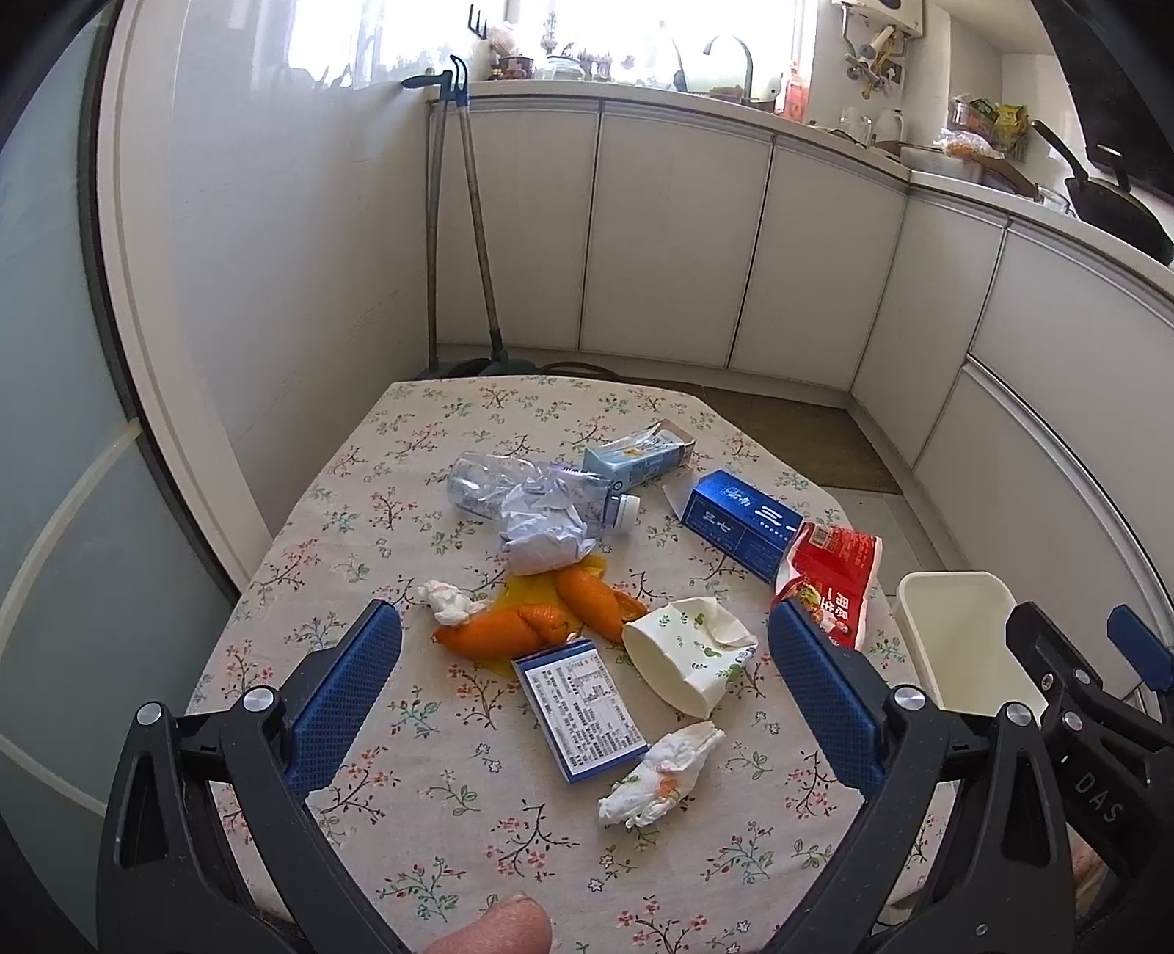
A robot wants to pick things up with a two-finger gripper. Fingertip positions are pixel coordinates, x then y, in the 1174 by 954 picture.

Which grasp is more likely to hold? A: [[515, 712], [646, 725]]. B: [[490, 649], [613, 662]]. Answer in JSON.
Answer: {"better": "A", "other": "too_narrow"}

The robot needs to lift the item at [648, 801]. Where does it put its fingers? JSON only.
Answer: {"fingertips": [[512, 708], [643, 718]]}

